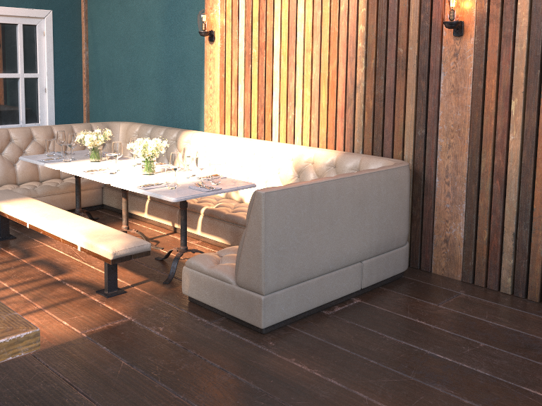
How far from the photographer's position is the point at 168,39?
6.88 m

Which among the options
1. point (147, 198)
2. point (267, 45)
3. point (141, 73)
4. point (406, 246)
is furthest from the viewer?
point (141, 73)

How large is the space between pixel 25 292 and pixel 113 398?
1.61m

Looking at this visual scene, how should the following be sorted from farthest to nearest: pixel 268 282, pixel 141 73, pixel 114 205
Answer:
1. pixel 141 73
2. pixel 114 205
3. pixel 268 282

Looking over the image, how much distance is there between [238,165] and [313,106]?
3.14ft

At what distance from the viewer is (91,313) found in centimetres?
401

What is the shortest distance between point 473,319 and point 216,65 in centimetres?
361

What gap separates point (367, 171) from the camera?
425 cm

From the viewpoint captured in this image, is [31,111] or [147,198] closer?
[147,198]

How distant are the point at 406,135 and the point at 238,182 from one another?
1.35 meters

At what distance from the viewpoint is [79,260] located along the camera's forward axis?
5.02m

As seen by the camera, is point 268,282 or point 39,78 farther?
point 39,78

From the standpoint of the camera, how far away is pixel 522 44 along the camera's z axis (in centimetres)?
409

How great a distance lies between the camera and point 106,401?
9.91 ft

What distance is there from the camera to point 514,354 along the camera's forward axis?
11.7ft

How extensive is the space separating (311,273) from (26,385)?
1.71 metres

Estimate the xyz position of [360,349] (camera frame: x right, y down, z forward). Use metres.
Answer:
(0.50, 0.81, 3.59)

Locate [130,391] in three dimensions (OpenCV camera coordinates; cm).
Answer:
(-68, 90, 311)

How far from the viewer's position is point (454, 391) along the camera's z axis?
318 cm

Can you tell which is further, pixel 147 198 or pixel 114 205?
pixel 114 205

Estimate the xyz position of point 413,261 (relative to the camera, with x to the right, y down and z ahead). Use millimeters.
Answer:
(1111, 450, 4975)

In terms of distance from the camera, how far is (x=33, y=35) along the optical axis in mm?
7704

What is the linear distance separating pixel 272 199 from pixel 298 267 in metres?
0.51
